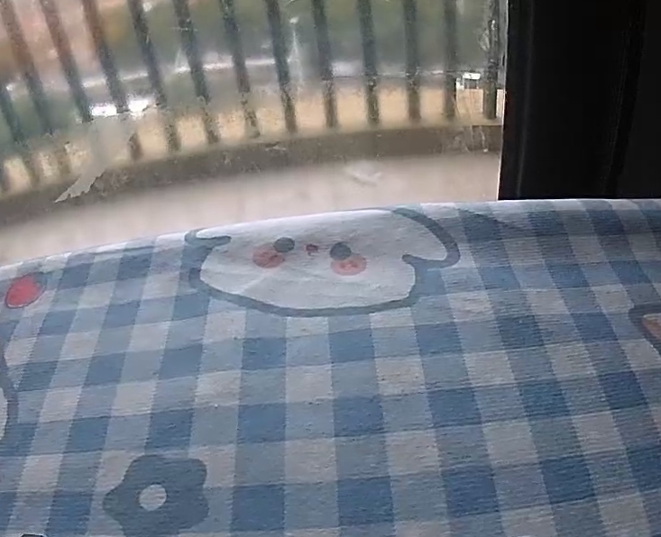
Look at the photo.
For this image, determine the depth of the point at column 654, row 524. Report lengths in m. 0.123 metres
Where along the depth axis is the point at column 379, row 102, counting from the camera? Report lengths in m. 0.431 metres
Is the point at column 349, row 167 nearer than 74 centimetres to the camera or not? Yes
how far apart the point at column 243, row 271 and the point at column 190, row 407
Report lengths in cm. 6.7 centimetres
